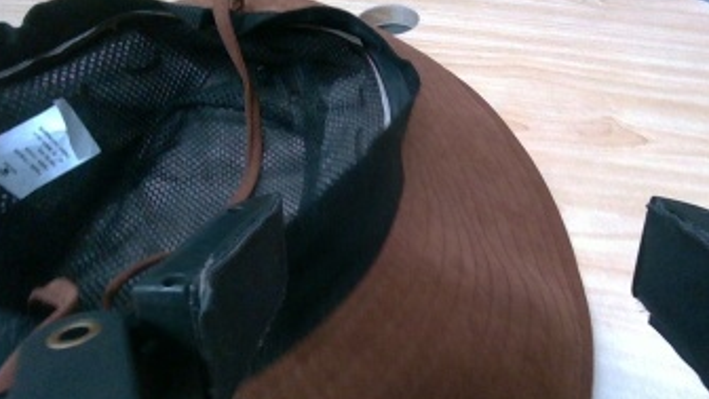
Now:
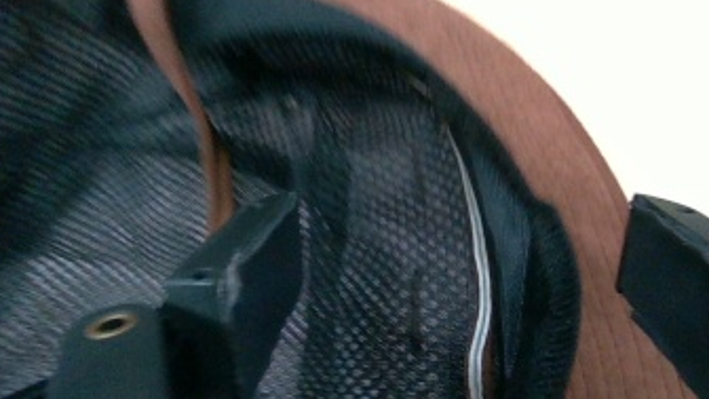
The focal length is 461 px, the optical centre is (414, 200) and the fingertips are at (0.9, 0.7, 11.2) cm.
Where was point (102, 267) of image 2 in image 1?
[181, 184]
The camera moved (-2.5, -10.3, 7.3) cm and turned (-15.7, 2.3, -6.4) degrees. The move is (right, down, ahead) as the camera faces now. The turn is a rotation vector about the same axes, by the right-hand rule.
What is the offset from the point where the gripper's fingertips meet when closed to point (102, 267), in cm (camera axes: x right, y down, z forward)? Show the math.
Match in image 1: (181, 184)
Lens distortion: small
Without the rotation = (181, 184) rotated by (15.7, -2.3, 6.4) degrees = (154, 21)
Disparity in y = 21 - 267 = -246 px
Pixels from centre = 21 - 200 = -179 px
Depth = (focal length * move down - pixels from centre * move ahead) / disparity = (461 * (-10.3) - (-179) * 7.3) / (-246) = (-4748.3 - (-1306.7)) / (-246) = -3441.6 / (-246) = 14.0 cm
Right of the camera = (x - centre x) * depth / focal length = (102 - 414) * 14.0 / 461 = -9.5 cm
Down from the camera = (y - centre y) * depth / focal length = (267 - 200) * 14.0 / 461 = 2.0 cm
From the fingertips = (right, down, depth) - fingertips = (-9.5, 2.0, 14.0) - (0.9, 0.7, 11.2) = (-10.4, 1.3, 2.8) cm
Would the fingertips close on that exact spot? no
